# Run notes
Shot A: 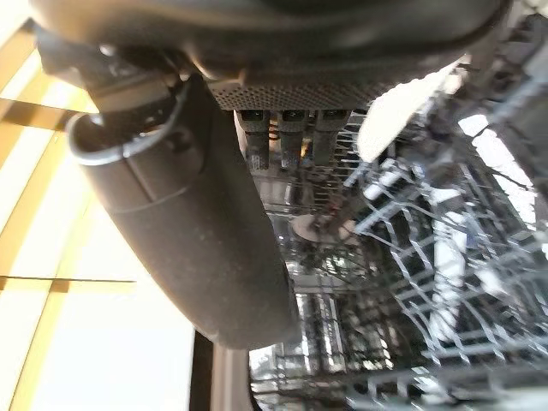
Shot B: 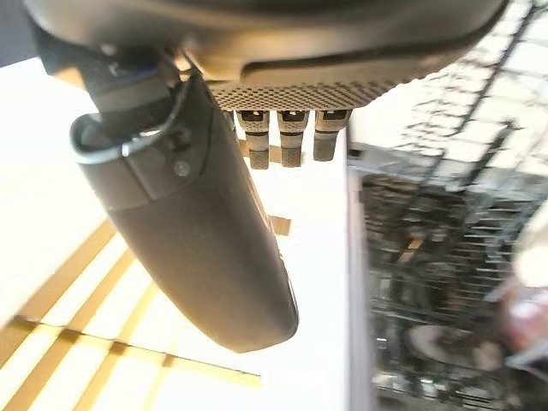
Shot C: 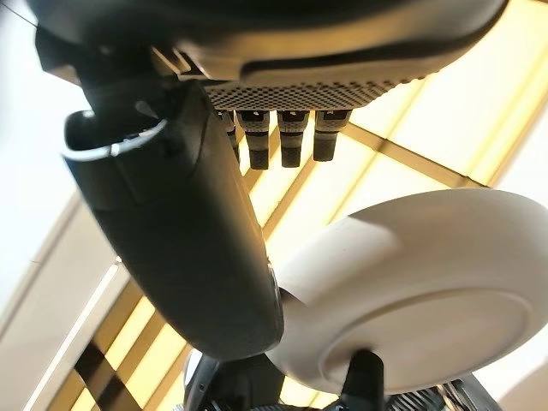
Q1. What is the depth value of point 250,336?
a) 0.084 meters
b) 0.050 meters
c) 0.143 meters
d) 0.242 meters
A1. a

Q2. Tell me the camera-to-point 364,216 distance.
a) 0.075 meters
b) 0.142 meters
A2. b

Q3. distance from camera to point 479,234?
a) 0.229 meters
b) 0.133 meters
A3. b

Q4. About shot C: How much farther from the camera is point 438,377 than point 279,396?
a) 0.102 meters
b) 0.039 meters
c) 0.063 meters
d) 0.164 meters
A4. b

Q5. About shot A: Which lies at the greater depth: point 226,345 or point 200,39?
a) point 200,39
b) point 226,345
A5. b

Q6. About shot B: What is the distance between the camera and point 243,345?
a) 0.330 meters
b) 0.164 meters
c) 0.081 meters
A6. c

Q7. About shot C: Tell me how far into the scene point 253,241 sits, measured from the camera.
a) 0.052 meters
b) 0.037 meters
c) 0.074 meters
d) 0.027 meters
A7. c

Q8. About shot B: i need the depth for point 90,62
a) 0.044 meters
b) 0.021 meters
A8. a

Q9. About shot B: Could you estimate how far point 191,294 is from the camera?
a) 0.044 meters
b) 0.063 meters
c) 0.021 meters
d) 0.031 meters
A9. b

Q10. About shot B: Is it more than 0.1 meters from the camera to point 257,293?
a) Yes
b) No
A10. b

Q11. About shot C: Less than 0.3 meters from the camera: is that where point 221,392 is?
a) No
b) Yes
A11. b

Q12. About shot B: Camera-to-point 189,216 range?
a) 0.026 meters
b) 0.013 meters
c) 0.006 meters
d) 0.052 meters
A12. d

